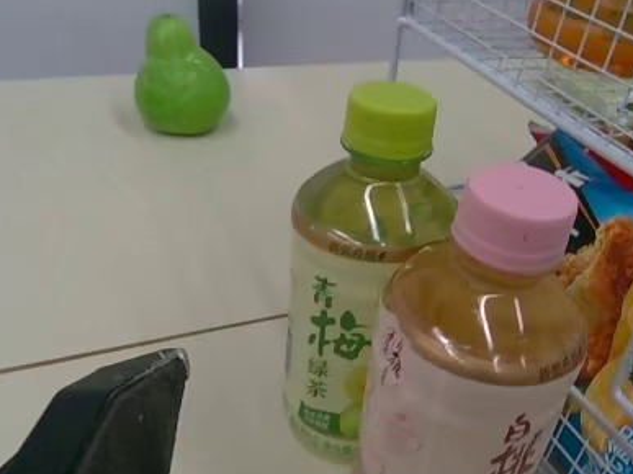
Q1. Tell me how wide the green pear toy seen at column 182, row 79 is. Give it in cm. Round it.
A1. 7

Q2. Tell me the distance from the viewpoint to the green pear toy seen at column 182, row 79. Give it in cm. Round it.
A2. 48

